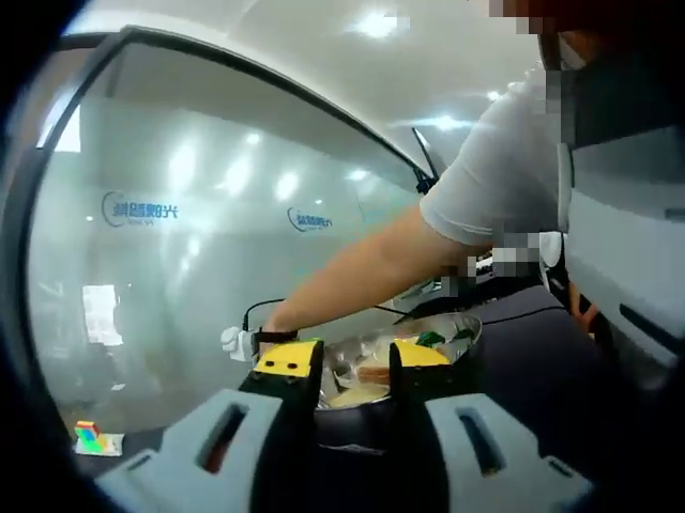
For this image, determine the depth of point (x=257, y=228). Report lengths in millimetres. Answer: 690 mm
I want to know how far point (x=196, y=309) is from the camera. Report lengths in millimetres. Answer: 446 mm
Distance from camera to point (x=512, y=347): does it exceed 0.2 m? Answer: Yes
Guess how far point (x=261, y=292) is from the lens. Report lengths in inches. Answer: 24.2 in
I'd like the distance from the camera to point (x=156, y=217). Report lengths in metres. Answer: 0.430 m
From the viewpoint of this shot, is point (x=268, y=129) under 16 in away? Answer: No
